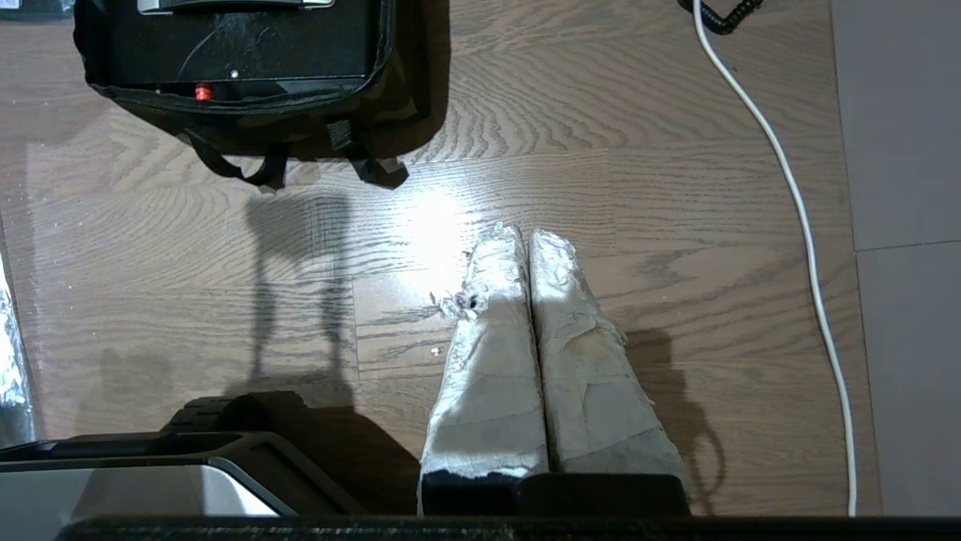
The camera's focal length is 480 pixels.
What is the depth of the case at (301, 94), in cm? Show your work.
Actual size ≈ 36.0 cm
Opposite edges: (100, 94), (448, 94)
Apparent size = 448 - 100 = 348 px
Distance = focal length · actual size / apparent size = 480 · 36.0 / 348 = 49.7 cm
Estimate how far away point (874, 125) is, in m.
0.522
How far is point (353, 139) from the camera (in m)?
0.549
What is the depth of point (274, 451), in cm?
40.2
